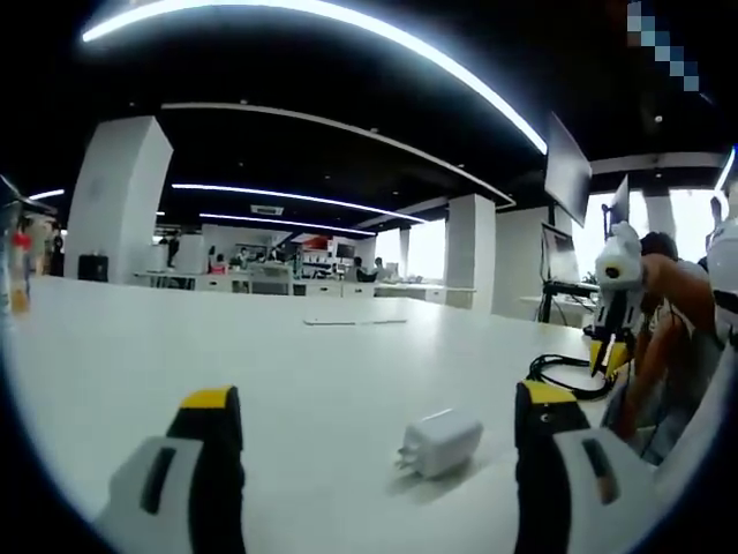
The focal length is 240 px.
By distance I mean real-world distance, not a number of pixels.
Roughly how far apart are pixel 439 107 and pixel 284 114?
69.68 inches

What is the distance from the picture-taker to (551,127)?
60.0 cm

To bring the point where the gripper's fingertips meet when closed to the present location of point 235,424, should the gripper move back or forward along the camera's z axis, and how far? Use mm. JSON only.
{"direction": "back", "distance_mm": 51}

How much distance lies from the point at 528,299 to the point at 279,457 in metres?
2.377

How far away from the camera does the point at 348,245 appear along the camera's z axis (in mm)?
5826

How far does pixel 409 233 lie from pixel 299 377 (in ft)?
20.351

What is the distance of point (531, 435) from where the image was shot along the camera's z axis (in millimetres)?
58

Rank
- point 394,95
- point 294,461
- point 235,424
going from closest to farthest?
point 235,424 < point 294,461 < point 394,95

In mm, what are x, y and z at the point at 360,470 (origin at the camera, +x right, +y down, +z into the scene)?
(-10, 133, 127)

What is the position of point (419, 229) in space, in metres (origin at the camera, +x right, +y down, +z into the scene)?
(1.159, -1.207, 6.147)

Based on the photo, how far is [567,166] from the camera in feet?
2.307

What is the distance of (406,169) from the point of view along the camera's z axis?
12.695 ft

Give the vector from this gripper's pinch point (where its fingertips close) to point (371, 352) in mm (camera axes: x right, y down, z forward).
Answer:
(-2, 81, 279)

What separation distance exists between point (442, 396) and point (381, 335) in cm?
28.7

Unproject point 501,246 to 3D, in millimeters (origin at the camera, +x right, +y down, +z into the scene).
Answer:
(2953, -684, 5099)

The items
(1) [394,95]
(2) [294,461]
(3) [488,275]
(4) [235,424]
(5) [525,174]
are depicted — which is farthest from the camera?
(3) [488,275]

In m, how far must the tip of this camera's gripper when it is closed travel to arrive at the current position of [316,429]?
0.104

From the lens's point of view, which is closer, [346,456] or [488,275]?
[346,456]

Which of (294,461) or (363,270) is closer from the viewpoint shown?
(294,461)

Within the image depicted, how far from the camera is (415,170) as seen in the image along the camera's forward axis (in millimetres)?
3890

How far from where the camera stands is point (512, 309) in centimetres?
465.9

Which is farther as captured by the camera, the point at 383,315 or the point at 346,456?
the point at 383,315

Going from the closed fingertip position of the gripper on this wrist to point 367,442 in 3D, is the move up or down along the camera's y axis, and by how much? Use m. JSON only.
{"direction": "down", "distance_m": 0.083}

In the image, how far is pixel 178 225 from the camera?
476.3cm

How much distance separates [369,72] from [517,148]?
7.642 ft

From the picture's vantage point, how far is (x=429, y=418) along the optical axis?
0.461 ft

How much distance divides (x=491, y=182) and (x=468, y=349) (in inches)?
175.52
